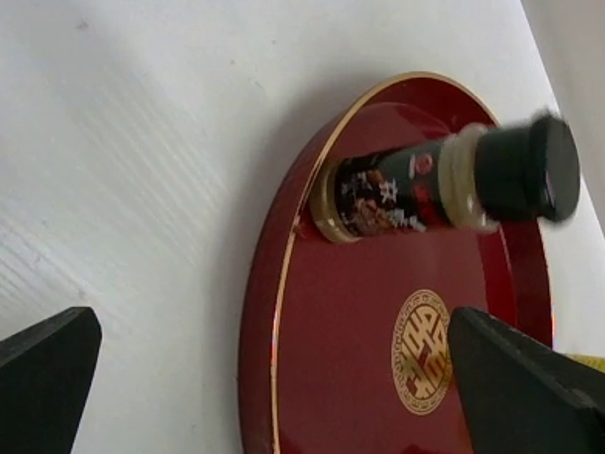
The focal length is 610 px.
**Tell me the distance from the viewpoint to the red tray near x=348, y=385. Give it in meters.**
0.286

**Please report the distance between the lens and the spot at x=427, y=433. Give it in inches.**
13.3

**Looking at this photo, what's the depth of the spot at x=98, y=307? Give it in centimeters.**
19.2

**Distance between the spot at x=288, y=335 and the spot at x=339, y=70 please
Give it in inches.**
5.3

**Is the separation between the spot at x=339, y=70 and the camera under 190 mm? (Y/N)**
N.

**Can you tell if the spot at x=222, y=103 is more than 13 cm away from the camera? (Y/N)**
Y.

